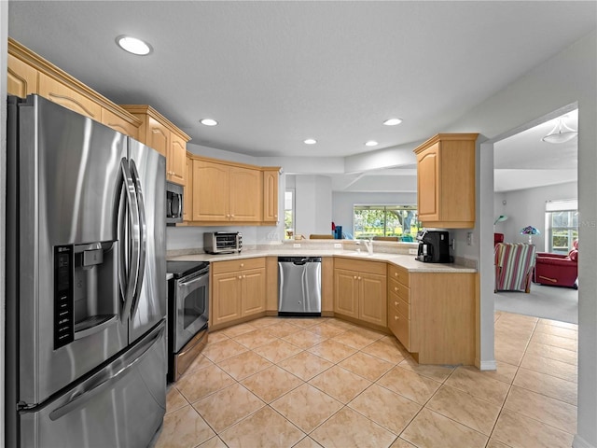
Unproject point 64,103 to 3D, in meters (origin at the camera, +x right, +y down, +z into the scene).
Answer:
(-1.43, -0.74, 1.68)

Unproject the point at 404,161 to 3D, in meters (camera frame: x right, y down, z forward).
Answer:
(1.46, -0.87, 3.80)

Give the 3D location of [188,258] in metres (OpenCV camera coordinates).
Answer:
(-1.35, 0.42, 3.38)

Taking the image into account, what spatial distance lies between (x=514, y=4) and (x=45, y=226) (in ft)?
7.54

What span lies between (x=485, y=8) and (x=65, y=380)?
8.27 feet

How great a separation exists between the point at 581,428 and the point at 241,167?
12.8 ft

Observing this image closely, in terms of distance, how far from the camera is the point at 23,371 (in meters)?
0.96

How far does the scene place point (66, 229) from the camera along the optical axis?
106 cm

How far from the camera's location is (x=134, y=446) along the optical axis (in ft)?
4.51

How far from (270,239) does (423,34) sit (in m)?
3.38

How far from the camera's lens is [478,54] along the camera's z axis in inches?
69.5

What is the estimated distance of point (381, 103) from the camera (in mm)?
2488

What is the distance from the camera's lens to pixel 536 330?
10.9ft

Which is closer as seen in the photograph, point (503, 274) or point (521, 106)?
point (521, 106)

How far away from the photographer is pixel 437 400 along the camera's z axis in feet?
6.55

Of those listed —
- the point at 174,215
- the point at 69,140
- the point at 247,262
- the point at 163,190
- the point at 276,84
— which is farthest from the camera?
the point at 247,262

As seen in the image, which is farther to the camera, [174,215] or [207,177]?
[207,177]

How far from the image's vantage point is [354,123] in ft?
9.85

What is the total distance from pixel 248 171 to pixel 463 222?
9.03 ft

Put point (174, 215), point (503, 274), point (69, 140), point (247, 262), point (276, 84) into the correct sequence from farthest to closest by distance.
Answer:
point (503, 274) > point (247, 262) > point (174, 215) > point (276, 84) > point (69, 140)

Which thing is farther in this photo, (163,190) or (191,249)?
(191,249)

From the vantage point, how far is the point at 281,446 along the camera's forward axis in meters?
1.59

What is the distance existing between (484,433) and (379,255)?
7.20ft
